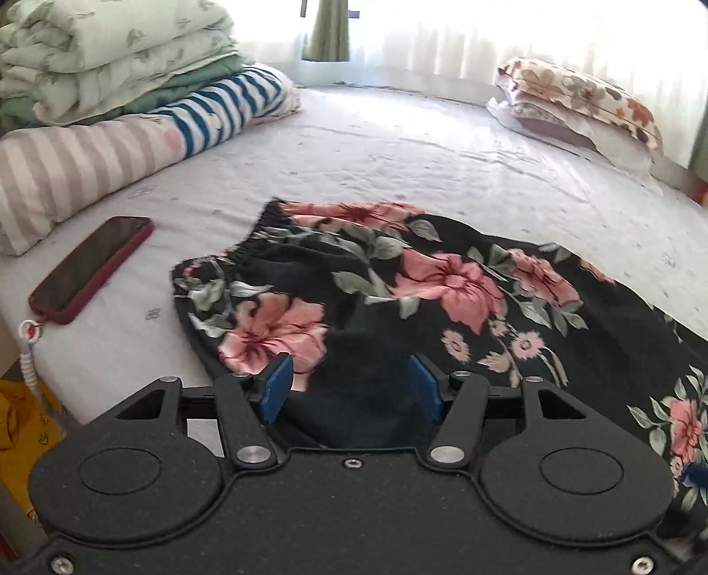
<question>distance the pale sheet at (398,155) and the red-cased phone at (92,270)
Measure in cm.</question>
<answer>51.5 centimetres</answer>
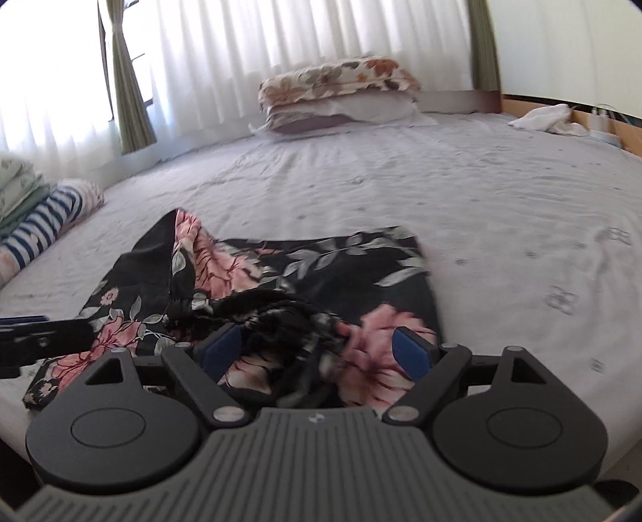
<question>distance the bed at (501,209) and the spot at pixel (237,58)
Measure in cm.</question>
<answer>168.8 centimetres</answer>
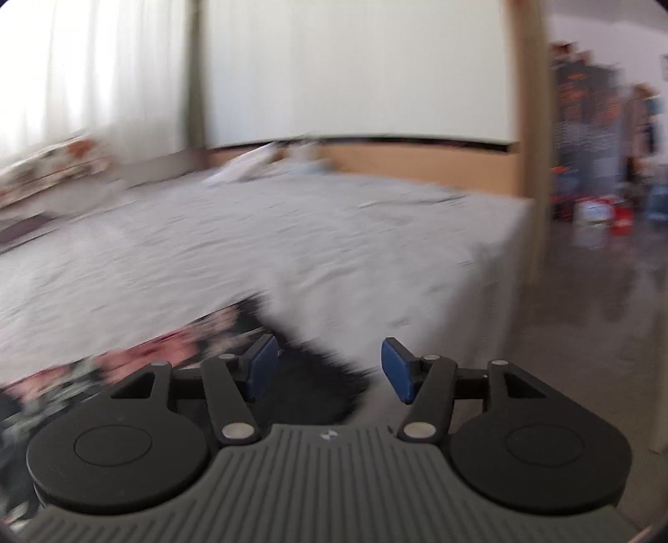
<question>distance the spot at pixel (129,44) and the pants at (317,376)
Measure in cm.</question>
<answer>196.1 centimetres</answer>
